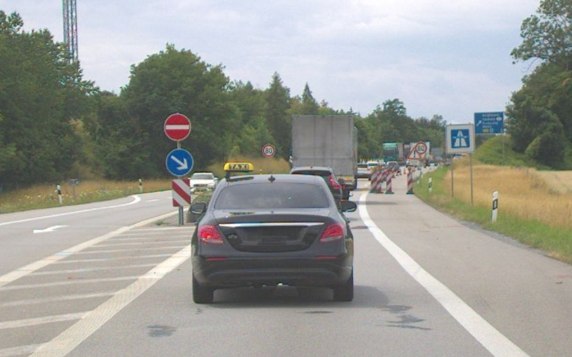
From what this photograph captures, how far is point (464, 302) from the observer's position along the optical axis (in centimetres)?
2434

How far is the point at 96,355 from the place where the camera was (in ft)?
58.1

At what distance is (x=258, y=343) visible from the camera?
19.0 meters

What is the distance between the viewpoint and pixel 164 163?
61.5 metres

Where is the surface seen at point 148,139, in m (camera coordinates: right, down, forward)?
(-3.85, -1.07, 61.55)

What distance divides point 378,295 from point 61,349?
8028 millimetres

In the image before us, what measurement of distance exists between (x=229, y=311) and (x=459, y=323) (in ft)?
9.32

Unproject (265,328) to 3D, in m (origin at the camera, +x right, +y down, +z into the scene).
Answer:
(-0.19, 1.39, 20.54)

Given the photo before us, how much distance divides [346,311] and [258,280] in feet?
3.43

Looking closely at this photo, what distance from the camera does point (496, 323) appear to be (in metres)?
21.0

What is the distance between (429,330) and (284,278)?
3.21 meters

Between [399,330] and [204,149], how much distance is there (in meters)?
40.9

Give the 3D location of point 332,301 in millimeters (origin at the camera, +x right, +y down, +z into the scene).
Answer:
(520, 1363, 24526)

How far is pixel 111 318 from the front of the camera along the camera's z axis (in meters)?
21.8

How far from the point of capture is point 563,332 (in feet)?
66.2

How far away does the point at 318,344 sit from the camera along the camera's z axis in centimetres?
1904

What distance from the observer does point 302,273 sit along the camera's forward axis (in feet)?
76.0
